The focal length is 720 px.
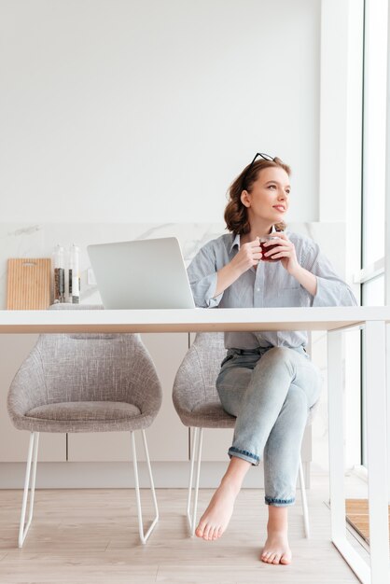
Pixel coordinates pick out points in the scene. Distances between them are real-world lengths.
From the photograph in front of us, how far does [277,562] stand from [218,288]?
797 millimetres

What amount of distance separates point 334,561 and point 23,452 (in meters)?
1.61

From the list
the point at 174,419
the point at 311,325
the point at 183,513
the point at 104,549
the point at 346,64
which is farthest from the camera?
the point at 346,64

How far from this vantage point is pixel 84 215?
4.09m

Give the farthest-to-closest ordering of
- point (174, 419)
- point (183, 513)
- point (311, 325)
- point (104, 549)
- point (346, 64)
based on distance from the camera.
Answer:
point (346, 64), point (174, 419), point (183, 513), point (104, 549), point (311, 325)

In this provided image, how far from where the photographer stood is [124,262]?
173 cm

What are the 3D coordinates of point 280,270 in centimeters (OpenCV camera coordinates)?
(27, -7, 230)

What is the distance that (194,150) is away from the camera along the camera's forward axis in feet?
13.6

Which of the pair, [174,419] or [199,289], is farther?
[174,419]

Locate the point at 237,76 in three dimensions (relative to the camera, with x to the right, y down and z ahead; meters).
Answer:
(0.25, -1.26, 4.18)

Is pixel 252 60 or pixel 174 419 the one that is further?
pixel 252 60

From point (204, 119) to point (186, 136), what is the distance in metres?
0.15

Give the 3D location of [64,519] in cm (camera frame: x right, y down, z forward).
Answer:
(-47, 81, 257)

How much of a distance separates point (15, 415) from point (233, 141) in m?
2.37

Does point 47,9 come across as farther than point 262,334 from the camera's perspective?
Yes

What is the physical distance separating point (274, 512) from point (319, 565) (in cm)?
21

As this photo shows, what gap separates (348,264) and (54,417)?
2.23m

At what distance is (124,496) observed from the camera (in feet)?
9.83

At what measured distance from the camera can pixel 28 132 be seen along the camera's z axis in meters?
4.14

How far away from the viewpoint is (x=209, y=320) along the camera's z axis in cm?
155

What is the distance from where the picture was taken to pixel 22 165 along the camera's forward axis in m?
4.12

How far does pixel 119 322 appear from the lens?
1550 mm

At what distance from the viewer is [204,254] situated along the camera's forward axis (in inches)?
95.3
